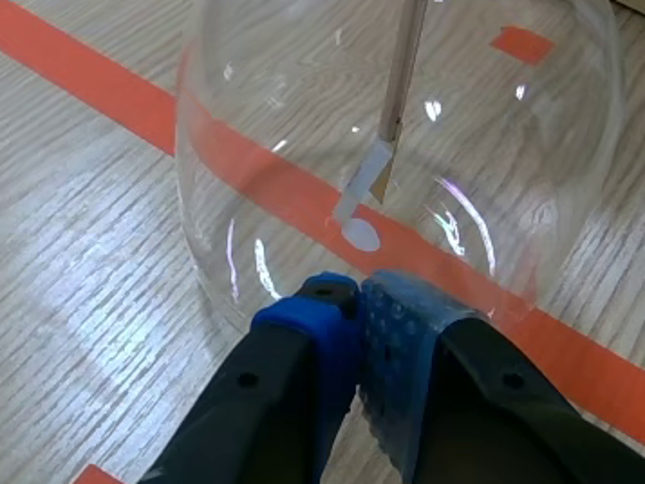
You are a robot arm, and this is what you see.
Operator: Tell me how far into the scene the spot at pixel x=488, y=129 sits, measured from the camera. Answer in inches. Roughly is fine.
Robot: about 9 in
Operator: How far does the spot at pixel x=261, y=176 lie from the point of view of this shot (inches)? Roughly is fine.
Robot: about 8 in
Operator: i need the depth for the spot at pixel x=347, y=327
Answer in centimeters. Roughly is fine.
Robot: about 11 cm
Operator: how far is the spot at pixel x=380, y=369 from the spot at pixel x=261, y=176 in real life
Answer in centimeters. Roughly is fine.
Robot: about 10 cm
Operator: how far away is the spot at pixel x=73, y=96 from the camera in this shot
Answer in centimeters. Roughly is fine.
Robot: about 22 cm
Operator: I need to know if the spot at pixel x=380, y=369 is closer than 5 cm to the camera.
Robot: nope
